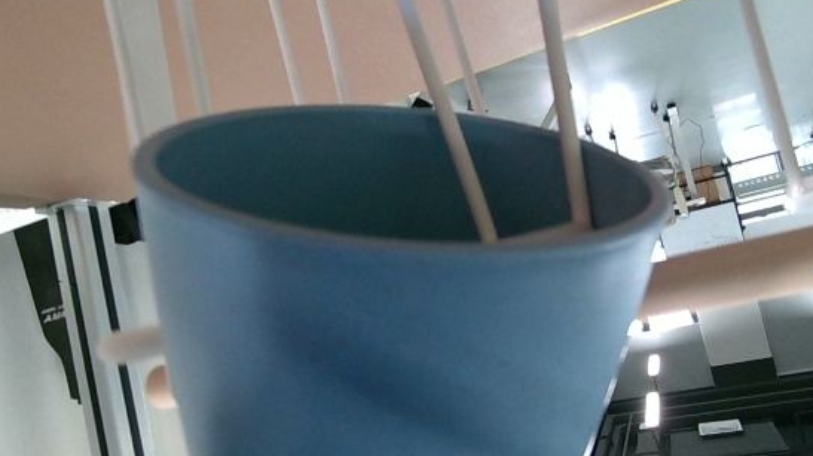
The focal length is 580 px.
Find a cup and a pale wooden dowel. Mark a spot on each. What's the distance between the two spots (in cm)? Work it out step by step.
Cup: at (400, 376), depth ≈ 7.3 cm
Pale wooden dowel: at (757, 266), depth ≈ 11.9 cm
Difference in the image plane ≈ 7.3 cm
Depth difference = 11.9 - 7.3 = 4.6 cm
Straight-line distance = √(difference in the image plane² + depth difference²) = √(7.3² + 4.6²) = 8.6 cm
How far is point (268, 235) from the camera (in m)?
0.065
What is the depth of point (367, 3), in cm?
30.8
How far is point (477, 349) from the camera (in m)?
0.073
